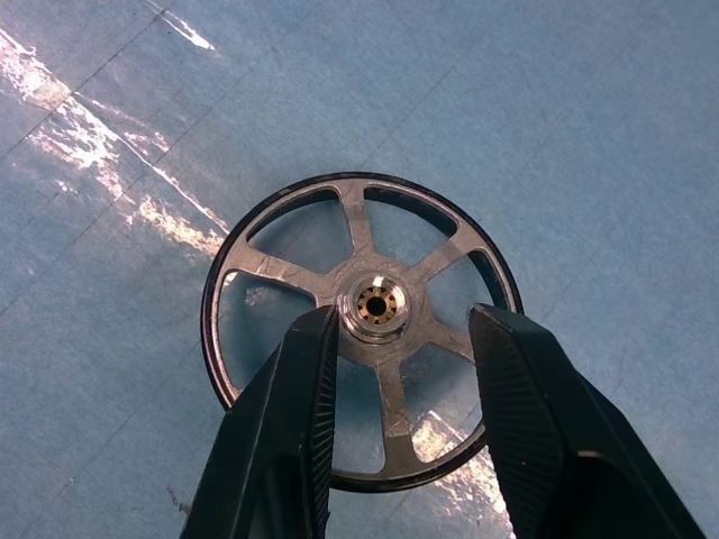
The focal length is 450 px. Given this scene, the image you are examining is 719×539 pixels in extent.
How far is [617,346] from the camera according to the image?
0.150 metres

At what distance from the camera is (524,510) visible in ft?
0.234

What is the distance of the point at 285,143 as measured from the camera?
145 millimetres

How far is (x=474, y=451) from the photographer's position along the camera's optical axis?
0.106 meters

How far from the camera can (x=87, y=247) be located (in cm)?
12.9

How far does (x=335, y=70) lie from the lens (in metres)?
0.151

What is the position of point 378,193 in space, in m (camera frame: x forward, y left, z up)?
(0.123, -0.007, 0.021)

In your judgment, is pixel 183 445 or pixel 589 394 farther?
pixel 183 445

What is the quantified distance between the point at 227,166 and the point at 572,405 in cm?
11.7

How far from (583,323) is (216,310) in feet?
0.390

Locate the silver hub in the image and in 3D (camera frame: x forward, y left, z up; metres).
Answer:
(374, 302), at (0.112, -0.005, -0.008)

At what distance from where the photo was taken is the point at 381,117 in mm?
152

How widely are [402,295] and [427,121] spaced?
0.073 m

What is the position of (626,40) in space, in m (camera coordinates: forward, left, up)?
(0.176, -0.109, 0.092)

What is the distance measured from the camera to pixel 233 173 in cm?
14.0

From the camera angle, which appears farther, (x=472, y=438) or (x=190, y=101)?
(x=190, y=101)

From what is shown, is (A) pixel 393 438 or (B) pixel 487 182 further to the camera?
(B) pixel 487 182

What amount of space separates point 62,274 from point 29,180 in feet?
0.100
